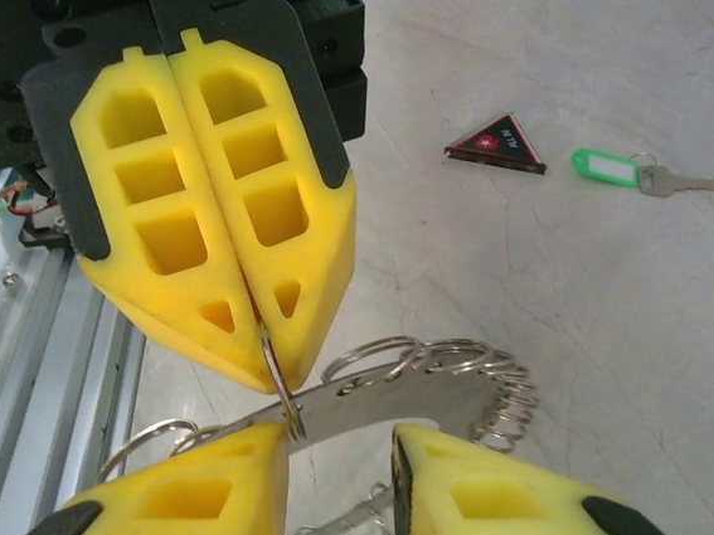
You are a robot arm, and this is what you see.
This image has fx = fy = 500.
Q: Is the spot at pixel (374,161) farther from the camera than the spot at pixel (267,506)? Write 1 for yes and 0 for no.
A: 1
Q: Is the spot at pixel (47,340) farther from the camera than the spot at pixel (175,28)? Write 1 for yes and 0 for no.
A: 1
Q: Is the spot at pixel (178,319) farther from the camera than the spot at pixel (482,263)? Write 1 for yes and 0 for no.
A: 0
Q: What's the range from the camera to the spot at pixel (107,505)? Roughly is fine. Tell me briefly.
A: Roughly 63 millimeters.
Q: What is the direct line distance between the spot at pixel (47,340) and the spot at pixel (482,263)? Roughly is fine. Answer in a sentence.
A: That's roughly 266 millimeters.
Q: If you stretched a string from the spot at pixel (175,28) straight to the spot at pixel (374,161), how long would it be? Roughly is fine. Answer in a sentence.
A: The distance is about 280 millimeters.
